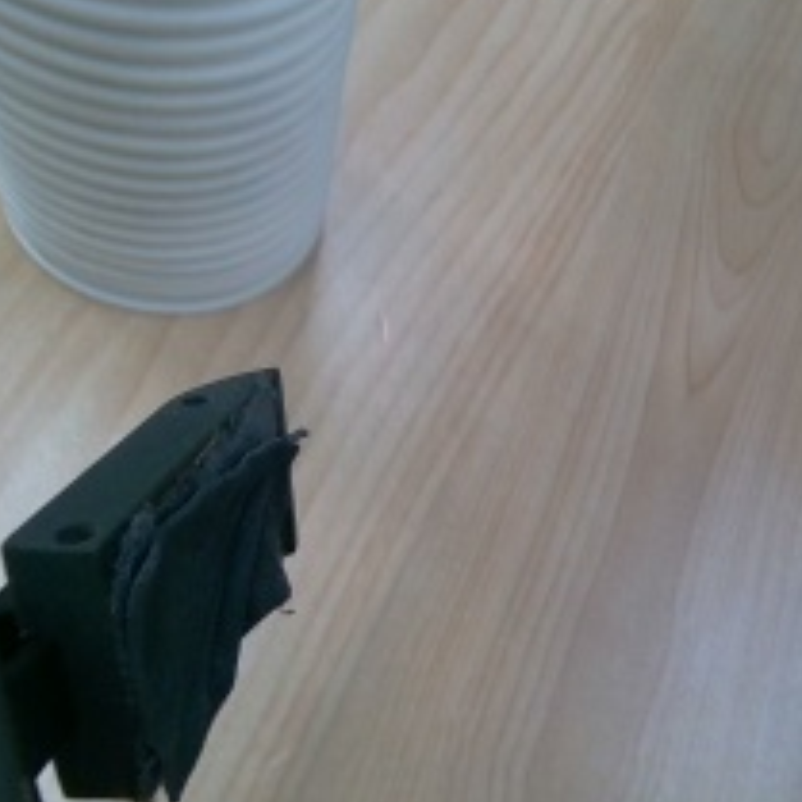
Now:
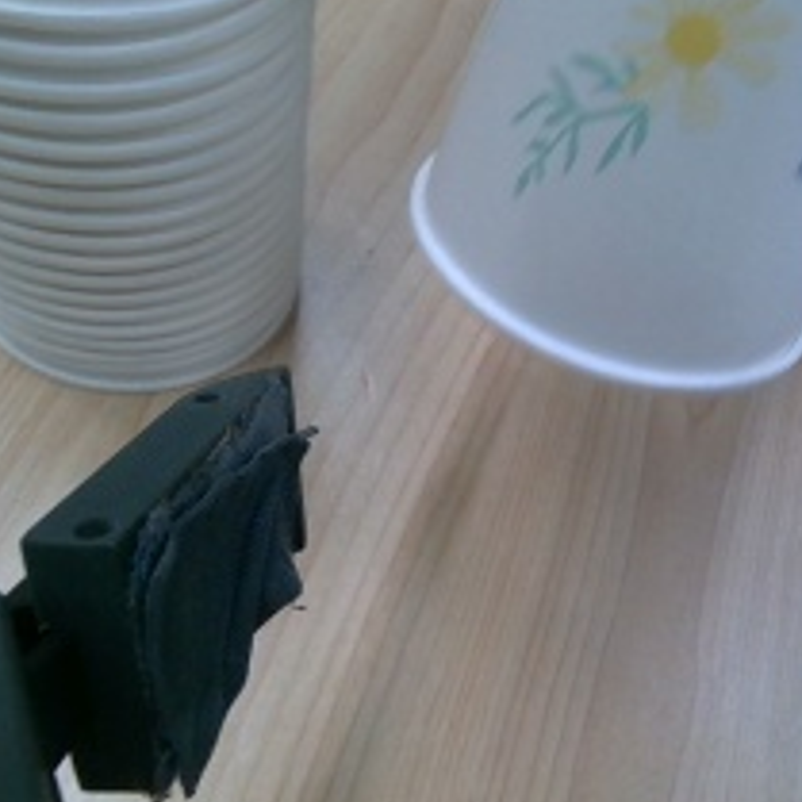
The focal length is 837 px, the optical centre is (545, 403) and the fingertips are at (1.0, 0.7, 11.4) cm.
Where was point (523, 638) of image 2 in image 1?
[512, 580]
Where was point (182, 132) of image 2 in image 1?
[229, 64]
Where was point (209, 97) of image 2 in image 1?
[258, 33]
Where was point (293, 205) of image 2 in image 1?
[327, 142]
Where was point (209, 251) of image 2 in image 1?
[243, 181]
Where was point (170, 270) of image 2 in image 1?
[204, 198]
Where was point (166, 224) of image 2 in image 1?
[205, 153]
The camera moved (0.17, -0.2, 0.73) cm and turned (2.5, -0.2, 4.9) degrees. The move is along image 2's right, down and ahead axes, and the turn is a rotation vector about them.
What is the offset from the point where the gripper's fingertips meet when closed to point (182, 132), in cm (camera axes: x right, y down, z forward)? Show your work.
Same point in image 1: (229, 64)
Lens distortion: small
With the camera's turn undone = (229, 64) rotated by (-2.5, 0.2, -4.9) degrees = (212, 134)
Parallax in x = 212 − 182 = 30 px
Pixels from centre = 212 − 545 = -333 px
Depth = (focal length × move right − pixels from centre × move ahead) / parallax = (837 × 0.17 − (-333) × 0.73) / 30 = (142.29 − (-243.09)) / 30 = 385.38 / 30 = 12.8 cm
Right of the camera = (x − centre x) × depth / focal length = (182 − 545) × 12.8 / 837 = -5.6 cm
Down from the camera = (y − centre y) × depth / focal length = (132 − 403) × 12.8 / 837 = -4.1 cm
Offset = (right, down, depth) − fingertips = (-5.6, -4.1, 12.8) − (1.0, 0.7, 11.4) = (-6.6, -4.8, 1.4) cm
Between the fingers? no
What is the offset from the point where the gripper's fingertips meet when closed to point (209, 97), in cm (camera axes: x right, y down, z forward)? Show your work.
Same point in image 1: (258, 33)
Lens distortion: small
With the camera's turn undone = (258, 33) rotated by (-2.5, 0.2, -4.9) degrees = (238, 101)
Parallax in x = 238 − 209 = 29 px
Pixels from centre = 238 − 545 = -307 px
Depth = (focal length × move right − pixels from centre × move ahead) / parallax = (837 × 0.17 − (-307) × 0.73) / 29 = (142.29 − (-224.11)) / 29 = 366.4 / 29 = 12.6 cm
Right of the camera = (x − centre x) × depth / focal length = (209 − 545) × 12.6 / 837 = -5.1 cm
Down from the camera = (y − centre y) × depth / focal length = (97 − 403) × 12.6 / 837 = -4.6 cm
Offset = (right, down, depth) − fingertips = (-5.1, -4.6, 12.6) − (1.0, 0.7, 11.4) = (-6.1, -5.3, 1.2) cm
Between the fingers? no
